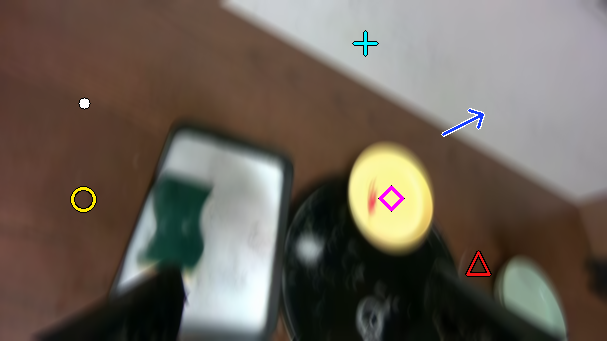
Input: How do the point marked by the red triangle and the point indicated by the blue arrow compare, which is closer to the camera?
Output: Should be the point marked by the red triangle.
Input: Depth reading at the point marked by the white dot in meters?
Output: Estimated at 0.421 metres.
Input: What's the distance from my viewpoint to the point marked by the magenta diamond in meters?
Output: Estimated at 0.574 metres.
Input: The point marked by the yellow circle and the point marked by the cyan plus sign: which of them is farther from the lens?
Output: My answer is the point marked by the cyan plus sign.
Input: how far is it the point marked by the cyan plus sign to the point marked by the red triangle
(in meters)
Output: I'd say 0.515 metres.
